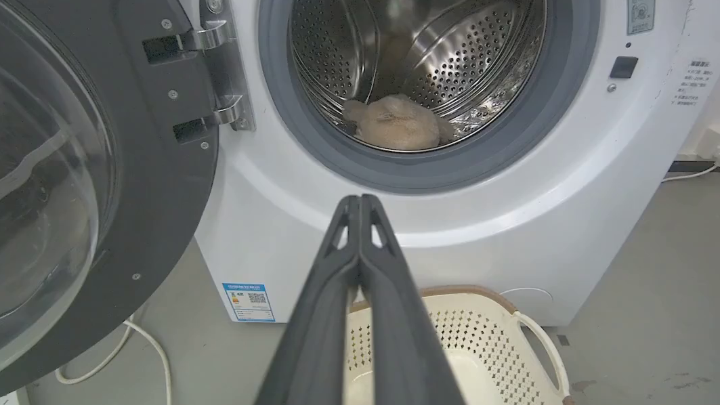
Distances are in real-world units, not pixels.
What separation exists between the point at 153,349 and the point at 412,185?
0.558 m

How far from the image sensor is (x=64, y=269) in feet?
0.784

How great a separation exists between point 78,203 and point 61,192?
12mm

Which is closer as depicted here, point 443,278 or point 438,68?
point 443,278

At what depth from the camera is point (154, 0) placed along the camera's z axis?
246mm

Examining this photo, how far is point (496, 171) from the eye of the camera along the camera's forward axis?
408 millimetres

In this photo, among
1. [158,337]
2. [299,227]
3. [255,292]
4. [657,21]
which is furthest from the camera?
[158,337]

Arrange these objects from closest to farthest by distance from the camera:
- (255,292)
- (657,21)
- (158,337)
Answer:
(657,21) → (255,292) → (158,337)

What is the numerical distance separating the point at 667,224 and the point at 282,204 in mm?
974

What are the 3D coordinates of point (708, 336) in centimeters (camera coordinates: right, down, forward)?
(66.0, 25.6, 58.9)

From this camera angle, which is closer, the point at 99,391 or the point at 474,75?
the point at 99,391

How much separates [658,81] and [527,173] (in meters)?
0.160

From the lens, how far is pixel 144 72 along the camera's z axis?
0.265 meters

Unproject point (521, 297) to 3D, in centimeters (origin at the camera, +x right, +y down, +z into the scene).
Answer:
(26.0, 15.4, 53.3)

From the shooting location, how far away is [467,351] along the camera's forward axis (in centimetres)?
56.8

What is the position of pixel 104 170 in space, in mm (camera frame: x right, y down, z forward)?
(-217, -27, 280)

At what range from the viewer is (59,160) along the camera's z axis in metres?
0.200

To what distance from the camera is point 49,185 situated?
0.663ft

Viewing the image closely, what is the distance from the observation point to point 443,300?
0.519 metres

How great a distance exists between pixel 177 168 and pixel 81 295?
14.7 centimetres

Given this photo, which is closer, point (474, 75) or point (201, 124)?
point (201, 124)

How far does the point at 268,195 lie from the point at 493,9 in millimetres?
577

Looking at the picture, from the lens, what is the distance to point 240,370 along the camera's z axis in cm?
58.1
